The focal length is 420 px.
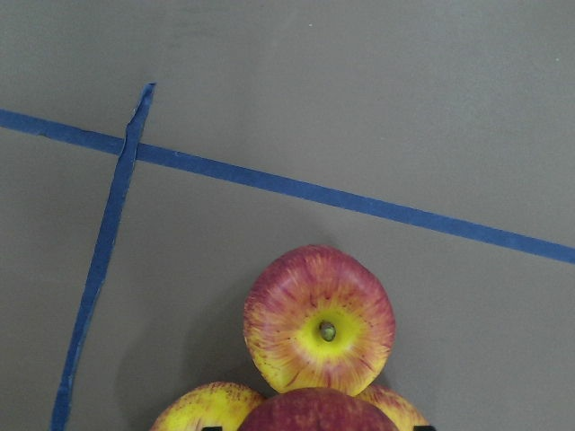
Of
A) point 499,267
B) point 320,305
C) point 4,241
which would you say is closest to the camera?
point 320,305

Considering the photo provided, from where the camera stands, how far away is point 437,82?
0.811 ft

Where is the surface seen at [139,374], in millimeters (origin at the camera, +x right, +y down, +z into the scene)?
(-80, 85, 226)

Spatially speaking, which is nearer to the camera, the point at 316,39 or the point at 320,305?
the point at 320,305

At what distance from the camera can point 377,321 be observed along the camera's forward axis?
182mm

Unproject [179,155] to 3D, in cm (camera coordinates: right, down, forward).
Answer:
(-6.0, -3.5, 23.2)

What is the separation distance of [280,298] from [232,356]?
0.239 feet

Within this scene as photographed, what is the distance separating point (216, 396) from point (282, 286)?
2.52 inches

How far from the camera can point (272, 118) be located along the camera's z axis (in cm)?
23.8

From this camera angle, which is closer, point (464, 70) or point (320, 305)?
point (320, 305)

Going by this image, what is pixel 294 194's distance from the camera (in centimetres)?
23.7

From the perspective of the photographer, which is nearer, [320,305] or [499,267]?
[320,305]

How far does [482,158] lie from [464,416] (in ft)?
0.492

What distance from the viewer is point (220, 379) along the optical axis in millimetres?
229

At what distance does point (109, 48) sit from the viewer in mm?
233

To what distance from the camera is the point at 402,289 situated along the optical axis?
0.787 feet

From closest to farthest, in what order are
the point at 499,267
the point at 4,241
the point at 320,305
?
the point at 320,305, the point at 4,241, the point at 499,267

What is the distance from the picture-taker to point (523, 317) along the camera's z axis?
246 mm

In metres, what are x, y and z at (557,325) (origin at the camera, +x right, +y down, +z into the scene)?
(0.161, 0.064, 0.248)

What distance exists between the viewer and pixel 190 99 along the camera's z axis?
0.769ft

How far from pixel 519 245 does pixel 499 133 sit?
68 millimetres

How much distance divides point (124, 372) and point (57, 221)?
90mm

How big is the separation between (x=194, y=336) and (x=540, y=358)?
0.202m
